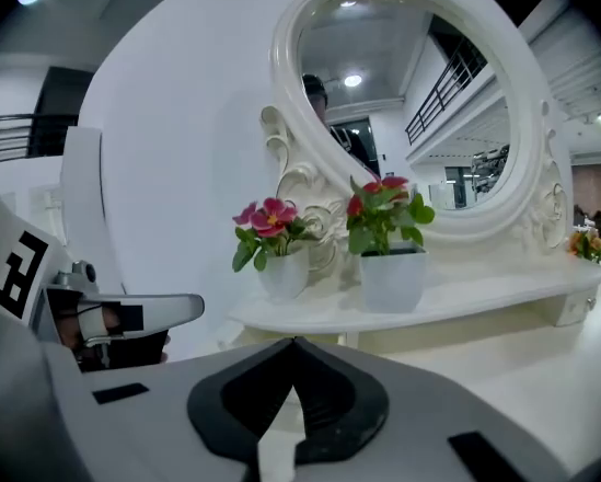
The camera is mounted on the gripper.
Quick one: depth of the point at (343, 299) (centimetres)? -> 20.6
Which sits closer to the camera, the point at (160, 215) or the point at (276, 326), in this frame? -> point at (276, 326)
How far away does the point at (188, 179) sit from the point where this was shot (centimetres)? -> 37.3
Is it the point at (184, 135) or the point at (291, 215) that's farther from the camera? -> point at (184, 135)
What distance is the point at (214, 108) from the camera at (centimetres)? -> 31.4
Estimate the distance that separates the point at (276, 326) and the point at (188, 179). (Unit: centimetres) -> 42.4
